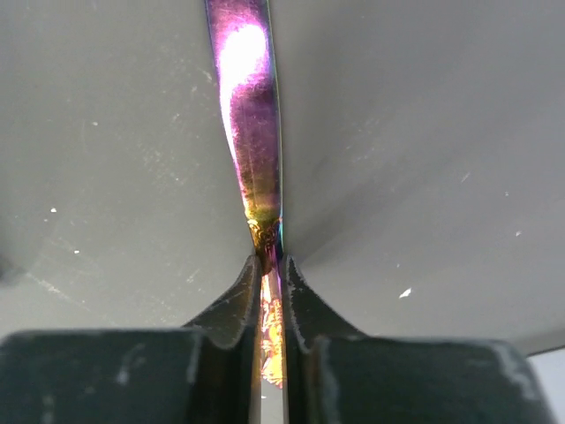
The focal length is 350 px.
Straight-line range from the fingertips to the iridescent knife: 91 mm.
